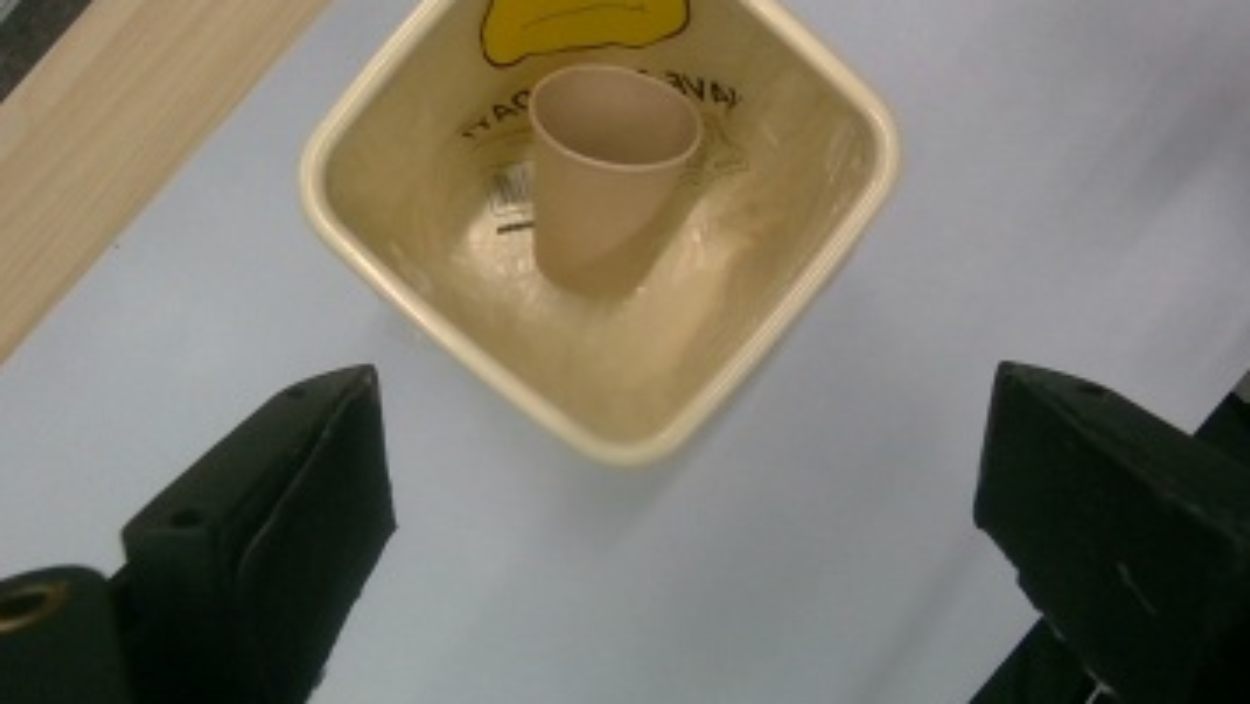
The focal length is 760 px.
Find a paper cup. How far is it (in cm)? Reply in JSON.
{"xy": [607, 176], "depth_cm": 29.1}
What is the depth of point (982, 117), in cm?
40.1
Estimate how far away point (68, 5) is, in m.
1.092
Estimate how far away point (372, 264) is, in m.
0.242
